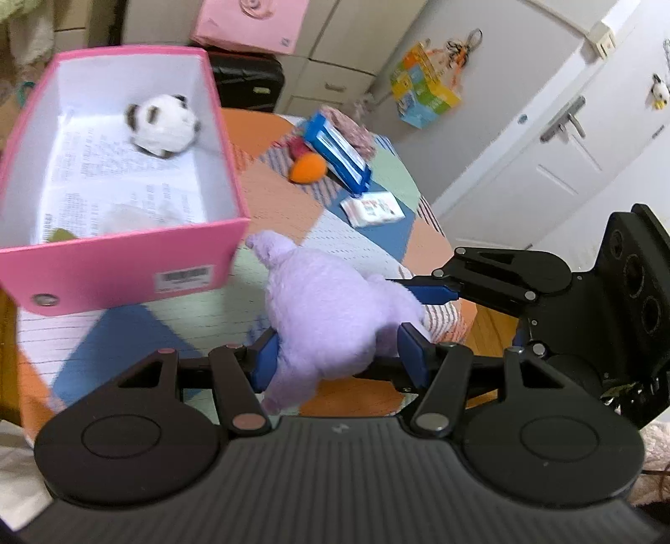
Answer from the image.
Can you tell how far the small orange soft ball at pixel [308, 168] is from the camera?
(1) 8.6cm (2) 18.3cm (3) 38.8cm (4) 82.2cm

(3)

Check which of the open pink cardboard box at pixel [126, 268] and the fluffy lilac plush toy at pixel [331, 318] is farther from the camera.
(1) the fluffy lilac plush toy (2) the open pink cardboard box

(2)

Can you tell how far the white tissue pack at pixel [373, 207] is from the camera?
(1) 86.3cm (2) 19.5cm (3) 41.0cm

(3)

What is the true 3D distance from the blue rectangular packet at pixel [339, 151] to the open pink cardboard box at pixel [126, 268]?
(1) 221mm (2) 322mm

(2)

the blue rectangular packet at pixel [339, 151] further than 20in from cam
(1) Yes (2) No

(2)

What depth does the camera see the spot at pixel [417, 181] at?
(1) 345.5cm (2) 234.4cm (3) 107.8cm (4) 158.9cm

(3)

